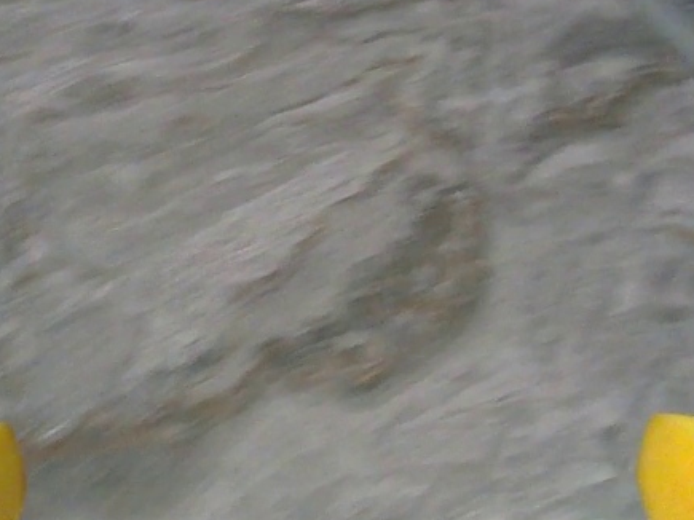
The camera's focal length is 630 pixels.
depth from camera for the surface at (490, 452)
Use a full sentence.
The depth of the surface at (490, 452) is 9.1 in.
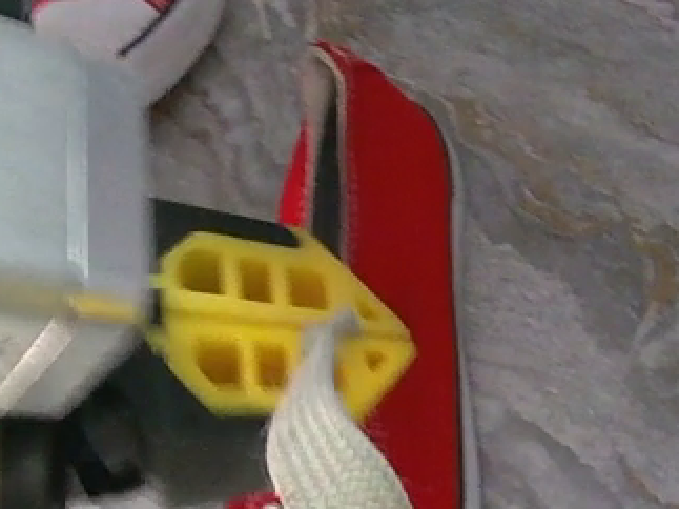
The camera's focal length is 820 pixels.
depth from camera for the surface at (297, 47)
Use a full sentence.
The depth of the surface at (297, 47) is 14.9 in.
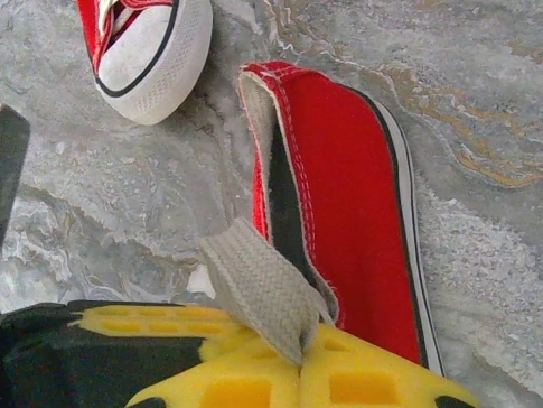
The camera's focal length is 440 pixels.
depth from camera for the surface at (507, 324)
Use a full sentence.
The depth of the surface at (507, 324) is 6.7 in.
